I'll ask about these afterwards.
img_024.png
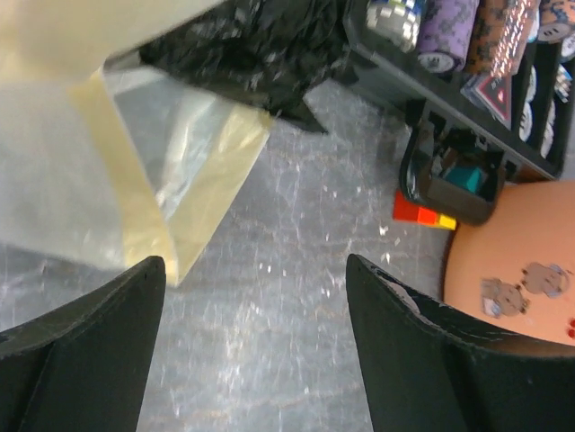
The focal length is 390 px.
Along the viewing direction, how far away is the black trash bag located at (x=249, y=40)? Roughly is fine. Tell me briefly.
It's about 18 cm away.
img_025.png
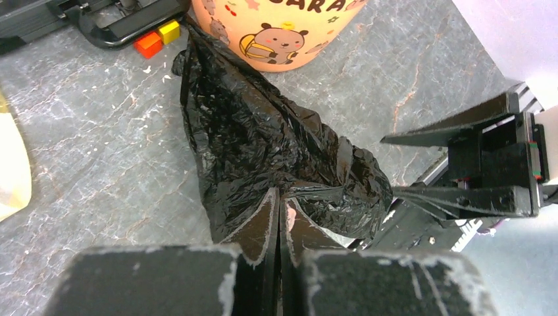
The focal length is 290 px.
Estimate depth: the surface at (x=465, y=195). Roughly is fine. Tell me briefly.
25 cm.
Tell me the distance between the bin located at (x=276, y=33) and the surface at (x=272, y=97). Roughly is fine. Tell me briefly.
They're about 7 cm apart.
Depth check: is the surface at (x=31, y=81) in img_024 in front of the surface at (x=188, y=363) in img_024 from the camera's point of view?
Yep
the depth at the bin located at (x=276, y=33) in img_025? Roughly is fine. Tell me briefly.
I'd estimate 31 cm.
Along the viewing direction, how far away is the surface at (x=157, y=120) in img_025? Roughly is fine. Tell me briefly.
I'd say 36 cm.
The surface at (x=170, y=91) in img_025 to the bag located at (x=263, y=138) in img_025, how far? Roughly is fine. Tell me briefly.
Looks like 16 cm.
